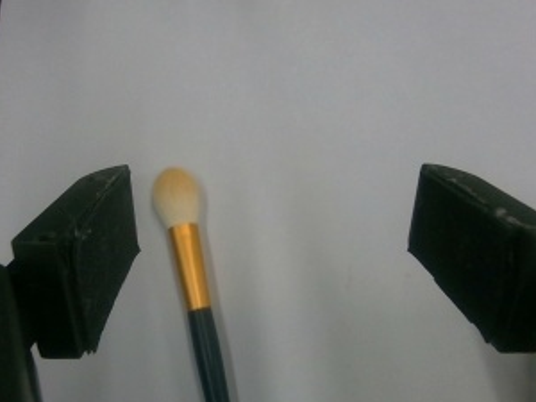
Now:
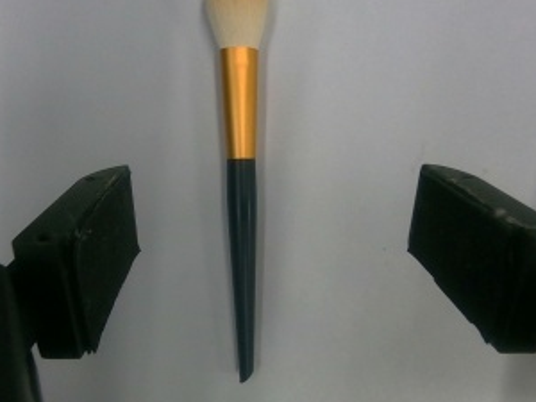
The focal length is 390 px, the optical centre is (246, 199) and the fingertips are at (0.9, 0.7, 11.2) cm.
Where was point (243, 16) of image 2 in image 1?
[181, 202]
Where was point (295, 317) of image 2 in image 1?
out of view
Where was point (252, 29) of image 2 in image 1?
[189, 209]
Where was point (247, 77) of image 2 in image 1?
[192, 244]
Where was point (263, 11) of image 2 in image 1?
[195, 196]
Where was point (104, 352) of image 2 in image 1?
out of view
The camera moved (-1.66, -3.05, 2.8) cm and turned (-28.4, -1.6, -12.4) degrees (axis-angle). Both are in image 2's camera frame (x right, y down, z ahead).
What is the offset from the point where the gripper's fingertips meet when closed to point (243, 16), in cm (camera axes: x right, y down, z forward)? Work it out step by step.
Same point in image 1: (181, 202)
Lens distortion: small
With the camera's turn undone = (181, 202) rotated by (28.4, 1.6, 12.4) degrees = (208, -22)
Parallax in y = -22 - 16 = -38 px
Pixels from centre = -22 - 199 = -221 px
Depth = (focal length * move down - pixels from centre * move ahead) / parallax = (390 * (-3.05) - (-221) * 2.8) / (-38) = (-1189.5 - (-618.8)) / (-38) = -570.7 / (-38) = 15.0 cm
Right of the camera = (x - centre x) * depth / focal length = (243 - 246) * 15.0 / 390 = -0.1 cm
Down from the camera = (y - centre y) * depth / focal length = (16 - 199) * 15.0 / 390 = -7.0 cm
Offset = (right, down, depth) - fingertips = (-0.1, -7.0, 15.0) - (0.9, 0.7, 11.2) = (-1.0, -7.7, 3.8) cm
Between the fingers? no
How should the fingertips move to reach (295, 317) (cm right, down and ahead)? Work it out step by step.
Same point in image 1: out of view, so can't triangulate
Estimated depth ≈ 18.4 cm
Right of the camera = (x - centre x) * depth / focal length = (295 - 246) * 18.4 / 390 = 2.3 cm
Down from the camera = (y - centre y) * depth / focal length = (317 - 199) * 18.4 / 390 = 5.6 cm
Offset = (right, down, depth) - fingertips = (2.3, 5.6, 18.4) - (0.9, 0.7, 11.2) = (1.4, 4.9, 7.2) cm
Between the fingers? no
